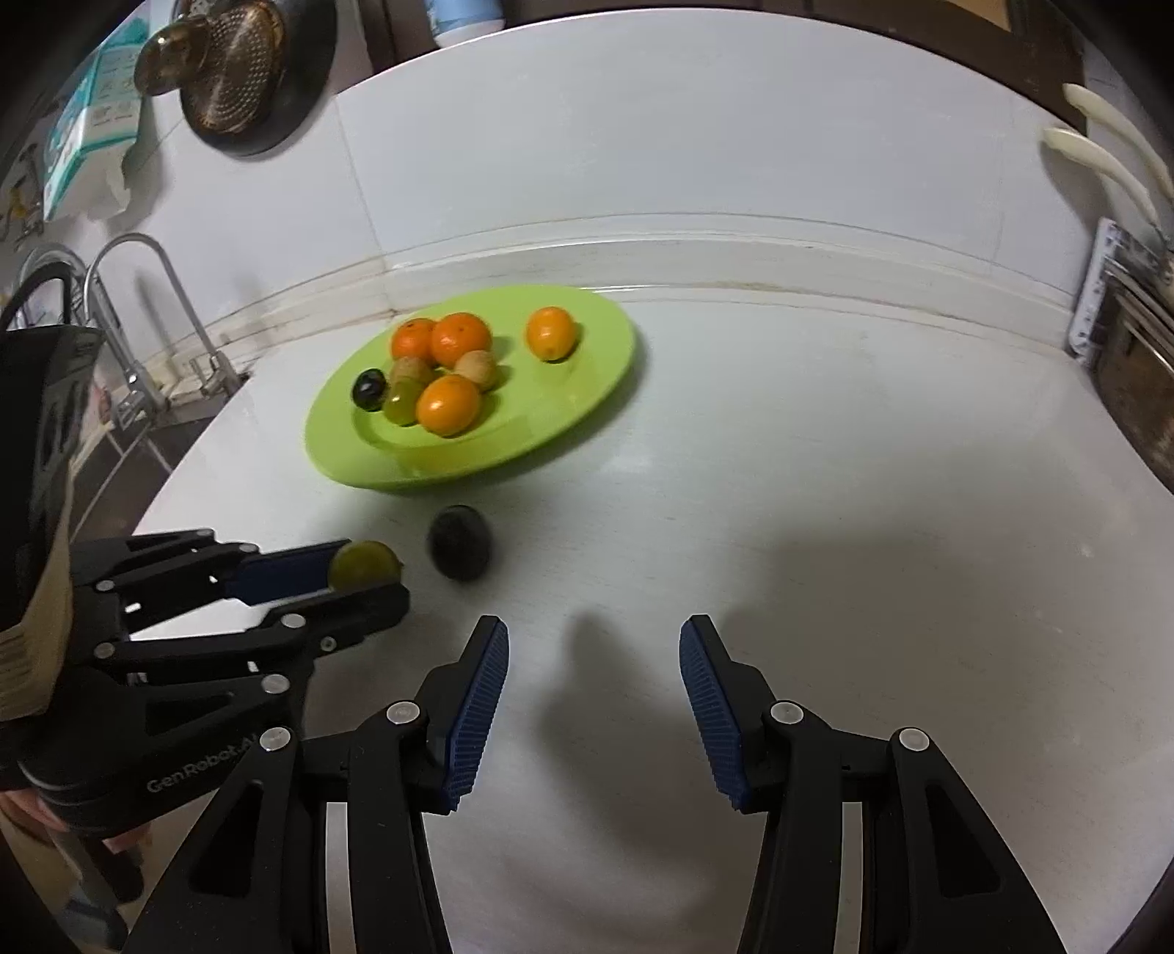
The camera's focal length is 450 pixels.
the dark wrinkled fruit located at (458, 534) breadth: 2.5 cm.
